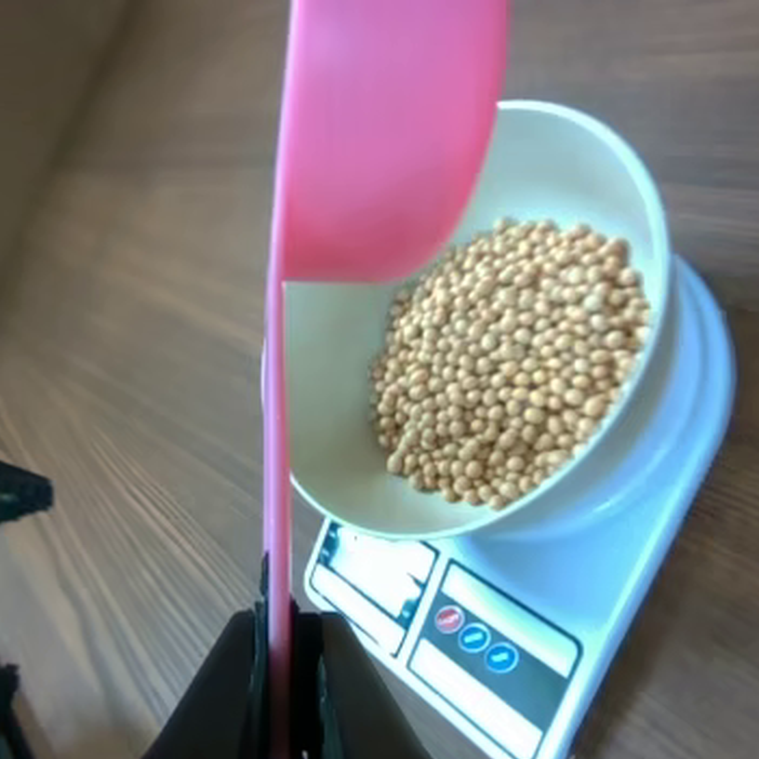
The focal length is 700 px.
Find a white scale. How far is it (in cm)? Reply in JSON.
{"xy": [494, 615], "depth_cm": 28.8}
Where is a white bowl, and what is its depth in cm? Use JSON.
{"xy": [565, 174], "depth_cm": 26.0}
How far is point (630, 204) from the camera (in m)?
0.234
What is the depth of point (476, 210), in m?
0.308
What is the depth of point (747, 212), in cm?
28.4
